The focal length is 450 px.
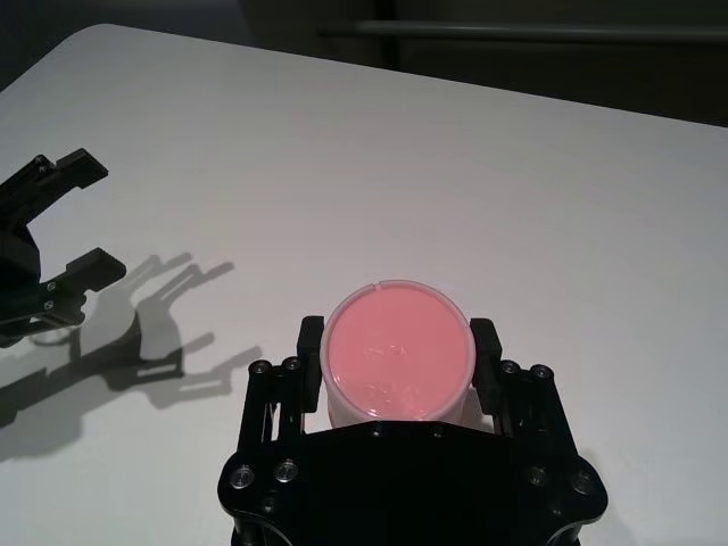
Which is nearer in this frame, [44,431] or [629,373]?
[629,373]

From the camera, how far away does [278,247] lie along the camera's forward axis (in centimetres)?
35.8

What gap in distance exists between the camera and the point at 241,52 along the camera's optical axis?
0.51m

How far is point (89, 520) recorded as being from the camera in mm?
276

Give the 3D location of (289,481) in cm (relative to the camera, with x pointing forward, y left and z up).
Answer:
(10.2, 1.8, -4.7)

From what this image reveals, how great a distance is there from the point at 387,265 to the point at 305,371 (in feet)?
0.62

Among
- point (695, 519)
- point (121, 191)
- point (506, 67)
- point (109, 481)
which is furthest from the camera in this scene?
point (506, 67)

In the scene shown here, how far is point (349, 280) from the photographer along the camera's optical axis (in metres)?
0.33

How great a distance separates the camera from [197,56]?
0.52 m

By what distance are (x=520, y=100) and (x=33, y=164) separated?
1.191 ft

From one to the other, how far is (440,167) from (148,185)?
0.27 meters

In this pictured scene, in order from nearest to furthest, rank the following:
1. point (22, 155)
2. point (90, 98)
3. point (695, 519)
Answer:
point (695, 519) → point (22, 155) → point (90, 98)

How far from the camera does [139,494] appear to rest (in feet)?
0.91

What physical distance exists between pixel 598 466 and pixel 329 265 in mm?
215

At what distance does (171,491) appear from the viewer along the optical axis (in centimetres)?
27.5

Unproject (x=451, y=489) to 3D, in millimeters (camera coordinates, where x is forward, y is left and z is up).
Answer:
(104, -20, -49)

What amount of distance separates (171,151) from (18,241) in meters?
0.23

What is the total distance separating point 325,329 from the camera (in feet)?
0.52

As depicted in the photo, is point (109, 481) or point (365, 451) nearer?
point (365, 451)

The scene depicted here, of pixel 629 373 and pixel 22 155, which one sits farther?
pixel 22 155

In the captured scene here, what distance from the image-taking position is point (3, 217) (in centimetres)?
24.3

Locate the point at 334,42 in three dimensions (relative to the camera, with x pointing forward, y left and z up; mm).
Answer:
(775, 55, 409)

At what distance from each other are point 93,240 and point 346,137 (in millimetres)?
246
